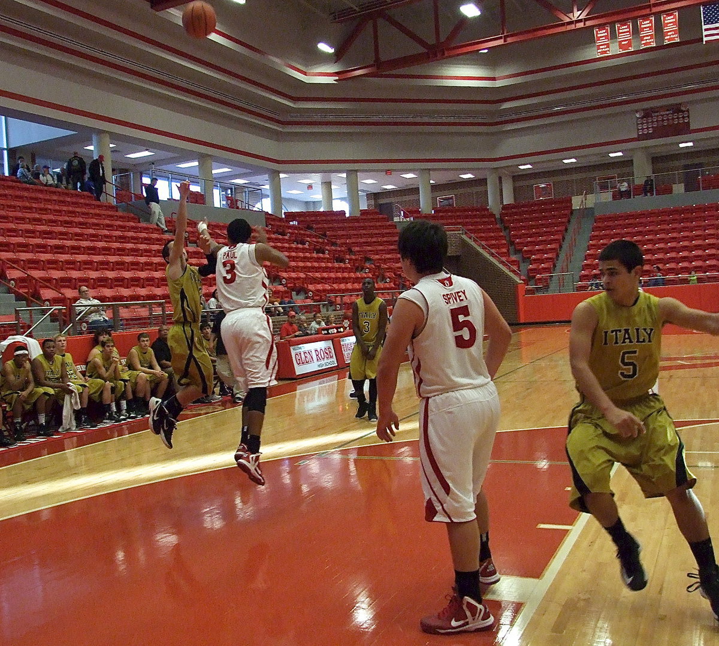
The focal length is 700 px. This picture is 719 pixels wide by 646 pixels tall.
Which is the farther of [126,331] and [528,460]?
[126,331]

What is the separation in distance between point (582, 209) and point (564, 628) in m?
26.9

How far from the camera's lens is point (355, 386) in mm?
8336

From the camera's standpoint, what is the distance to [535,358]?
13.5 m

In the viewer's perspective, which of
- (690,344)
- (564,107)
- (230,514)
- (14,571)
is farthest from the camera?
(564,107)

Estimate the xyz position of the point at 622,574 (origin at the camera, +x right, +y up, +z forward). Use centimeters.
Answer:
(111, -107, 295)

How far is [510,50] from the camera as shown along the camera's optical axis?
27.4m

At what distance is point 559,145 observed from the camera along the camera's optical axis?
28.7 m

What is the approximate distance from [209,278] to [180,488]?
37.3 feet

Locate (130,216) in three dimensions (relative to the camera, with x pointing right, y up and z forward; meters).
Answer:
(-6.04, 2.81, 18.36)

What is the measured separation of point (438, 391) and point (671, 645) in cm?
126

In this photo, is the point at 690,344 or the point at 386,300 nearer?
the point at 690,344

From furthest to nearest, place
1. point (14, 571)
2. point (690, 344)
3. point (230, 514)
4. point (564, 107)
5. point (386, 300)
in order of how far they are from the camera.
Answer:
point (564, 107) > point (386, 300) > point (690, 344) > point (230, 514) > point (14, 571)

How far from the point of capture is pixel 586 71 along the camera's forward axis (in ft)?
86.3

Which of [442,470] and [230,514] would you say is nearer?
[442,470]

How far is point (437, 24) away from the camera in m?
23.5

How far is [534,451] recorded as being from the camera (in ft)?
19.2

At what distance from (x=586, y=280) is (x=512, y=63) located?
10.2 meters

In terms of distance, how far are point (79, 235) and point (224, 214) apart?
822cm

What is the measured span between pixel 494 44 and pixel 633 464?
73.4ft

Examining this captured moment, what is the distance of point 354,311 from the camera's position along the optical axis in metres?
8.23

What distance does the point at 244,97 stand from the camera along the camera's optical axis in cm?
2438

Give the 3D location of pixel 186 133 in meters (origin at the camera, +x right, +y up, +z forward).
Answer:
(-5.62, 6.15, 22.56)
